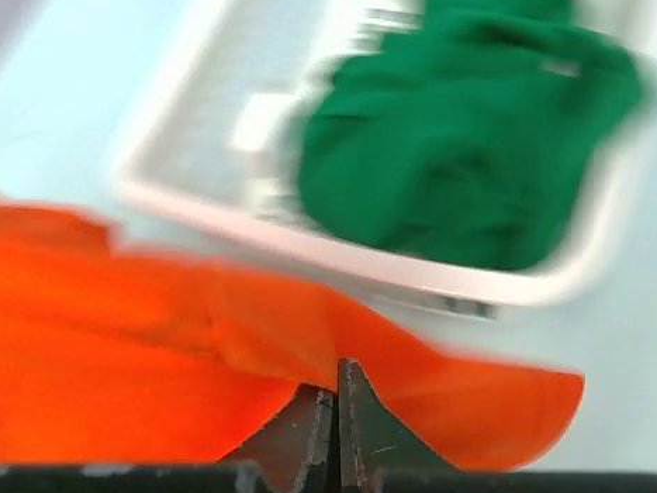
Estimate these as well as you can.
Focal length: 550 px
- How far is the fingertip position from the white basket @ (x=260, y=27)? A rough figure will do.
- 413 mm
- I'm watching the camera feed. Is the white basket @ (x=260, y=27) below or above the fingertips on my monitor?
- above
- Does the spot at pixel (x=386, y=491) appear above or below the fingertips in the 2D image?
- below
